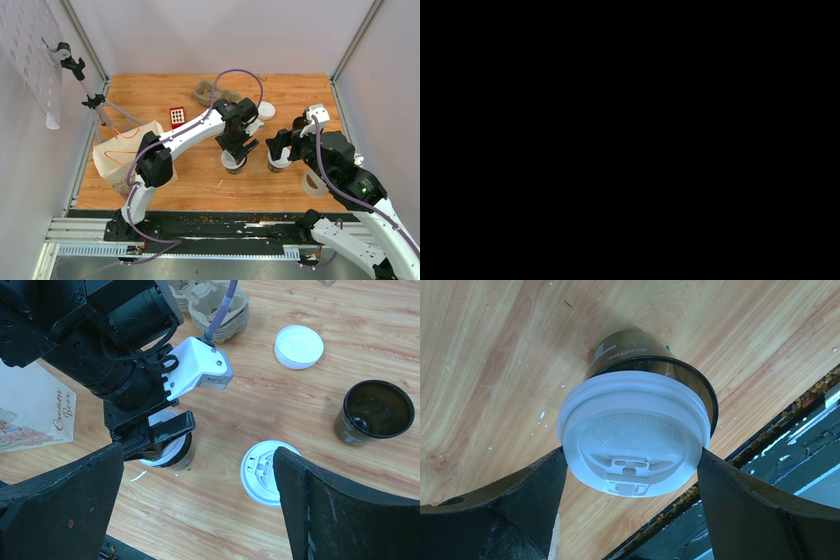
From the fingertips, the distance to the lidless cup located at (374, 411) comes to 376 mm.
